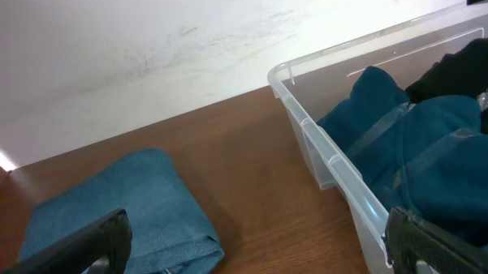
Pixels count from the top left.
For the blue cloth @ (138, 186) versus the container @ (311, 80) in the camera frame, the vertical direction is down.
If the container @ (311, 80) were picked up and set down at the blue cloth @ (138, 186), it would have traveled across the image to the left.
